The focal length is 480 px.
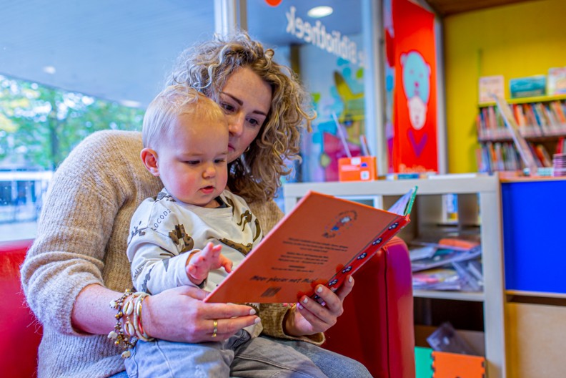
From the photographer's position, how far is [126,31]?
7.18 feet

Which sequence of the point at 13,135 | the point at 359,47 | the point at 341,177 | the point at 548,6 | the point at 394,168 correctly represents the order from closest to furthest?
the point at 13,135, the point at 341,177, the point at 394,168, the point at 359,47, the point at 548,6

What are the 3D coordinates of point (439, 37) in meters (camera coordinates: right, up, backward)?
(1.67, 1.61, -5.13)

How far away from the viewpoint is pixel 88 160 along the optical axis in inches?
40.3

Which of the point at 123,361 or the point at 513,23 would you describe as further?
the point at 513,23

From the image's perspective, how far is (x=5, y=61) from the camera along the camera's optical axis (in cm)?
154

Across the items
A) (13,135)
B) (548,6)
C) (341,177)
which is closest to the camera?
(13,135)

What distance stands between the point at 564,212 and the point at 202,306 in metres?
1.55

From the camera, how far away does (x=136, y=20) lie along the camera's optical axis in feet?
7.39

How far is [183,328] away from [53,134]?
1269mm

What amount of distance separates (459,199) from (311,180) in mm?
1545

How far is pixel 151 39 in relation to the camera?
7.93 feet

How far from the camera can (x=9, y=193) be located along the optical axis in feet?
5.03

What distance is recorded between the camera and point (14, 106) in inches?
62.6

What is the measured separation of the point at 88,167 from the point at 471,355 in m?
1.81

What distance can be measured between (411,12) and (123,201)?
3274 mm

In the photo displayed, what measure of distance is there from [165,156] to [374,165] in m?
1.28

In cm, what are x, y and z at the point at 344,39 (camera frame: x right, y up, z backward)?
(46, 113, -362)

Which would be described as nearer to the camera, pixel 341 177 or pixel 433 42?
pixel 341 177

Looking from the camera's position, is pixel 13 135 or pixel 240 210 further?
pixel 13 135

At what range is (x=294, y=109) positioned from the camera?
1339 mm

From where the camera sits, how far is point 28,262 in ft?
3.01

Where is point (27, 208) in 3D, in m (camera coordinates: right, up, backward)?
(-0.84, -0.06, -1.57)
